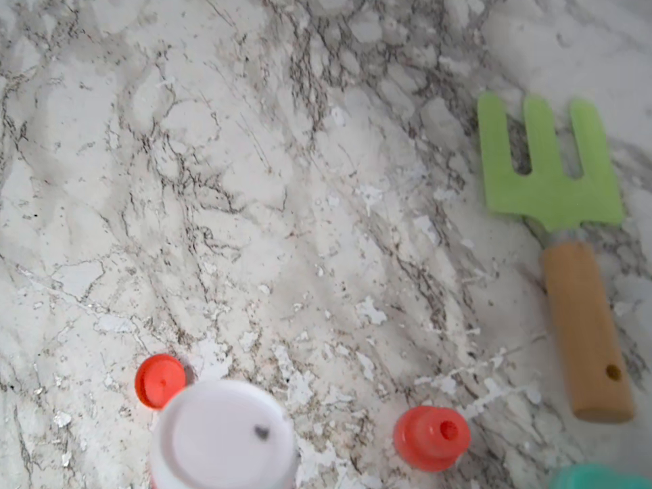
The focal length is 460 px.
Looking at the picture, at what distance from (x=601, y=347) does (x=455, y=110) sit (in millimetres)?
155

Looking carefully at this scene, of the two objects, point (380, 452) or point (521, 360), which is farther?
point (521, 360)

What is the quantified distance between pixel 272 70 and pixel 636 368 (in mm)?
260

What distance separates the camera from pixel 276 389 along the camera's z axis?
0.234 m

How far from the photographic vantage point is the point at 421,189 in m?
0.296

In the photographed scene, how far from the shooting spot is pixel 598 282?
0.258m

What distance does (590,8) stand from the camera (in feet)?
1.236

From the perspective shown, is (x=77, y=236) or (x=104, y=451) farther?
(x=77, y=236)

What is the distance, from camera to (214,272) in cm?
25.6

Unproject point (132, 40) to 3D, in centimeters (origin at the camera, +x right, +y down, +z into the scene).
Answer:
(-14.8, -14.7, 32.6)

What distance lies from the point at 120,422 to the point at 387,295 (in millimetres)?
156

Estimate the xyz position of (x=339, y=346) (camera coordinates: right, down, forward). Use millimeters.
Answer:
(5, 50, 248)

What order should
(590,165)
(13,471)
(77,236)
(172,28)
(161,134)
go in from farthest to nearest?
(172,28) → (590,165) → (161,134) → (77,236) → (13,471)

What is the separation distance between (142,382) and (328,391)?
9.6 centimetres

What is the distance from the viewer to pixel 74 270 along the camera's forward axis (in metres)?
0.244

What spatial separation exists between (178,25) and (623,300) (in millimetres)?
324

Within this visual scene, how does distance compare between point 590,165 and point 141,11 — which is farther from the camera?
point 141,11

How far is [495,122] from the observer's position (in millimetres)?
319

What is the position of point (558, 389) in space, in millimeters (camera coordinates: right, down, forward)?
(107, 66, 256)

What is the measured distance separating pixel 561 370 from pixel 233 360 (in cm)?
16.2

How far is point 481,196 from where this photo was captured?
299mm

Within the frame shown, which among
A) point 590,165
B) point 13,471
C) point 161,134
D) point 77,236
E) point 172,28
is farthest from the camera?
point 172,28

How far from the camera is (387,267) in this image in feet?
0.891
